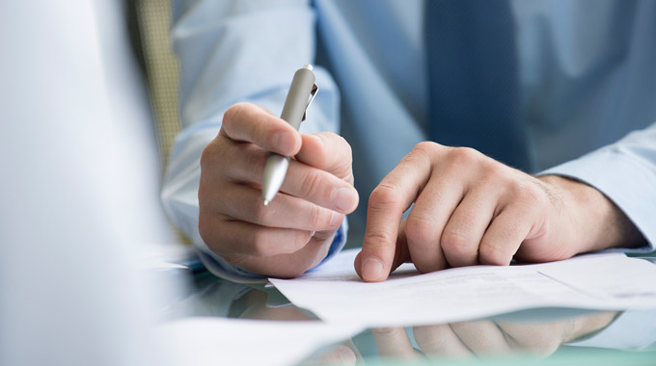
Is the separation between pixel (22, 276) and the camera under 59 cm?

Yes

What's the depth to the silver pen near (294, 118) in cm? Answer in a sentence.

The distance from the camera to the silver pen near (294, 118) is 54.1 cm.

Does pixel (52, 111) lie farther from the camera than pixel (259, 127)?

No

